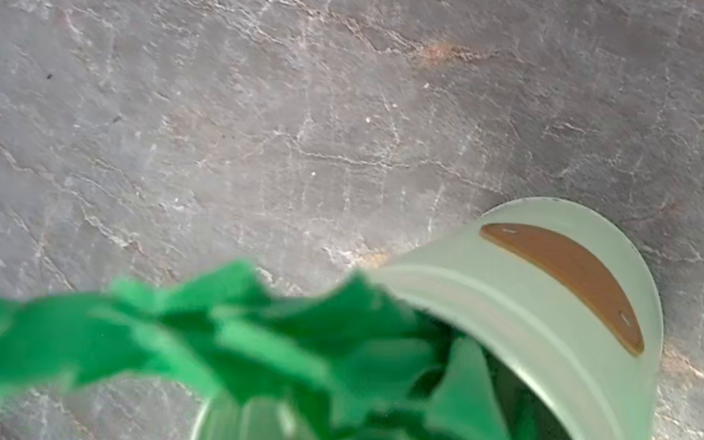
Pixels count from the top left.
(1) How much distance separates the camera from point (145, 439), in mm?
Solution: 394 mm.
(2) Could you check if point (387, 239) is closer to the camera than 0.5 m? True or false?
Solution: True.
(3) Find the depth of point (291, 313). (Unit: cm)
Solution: 8.0 cm.
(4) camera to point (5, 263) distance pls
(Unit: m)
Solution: 0.433 m.
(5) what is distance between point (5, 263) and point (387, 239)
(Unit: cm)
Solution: 25.1 cm.
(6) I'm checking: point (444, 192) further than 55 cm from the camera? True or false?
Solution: False.
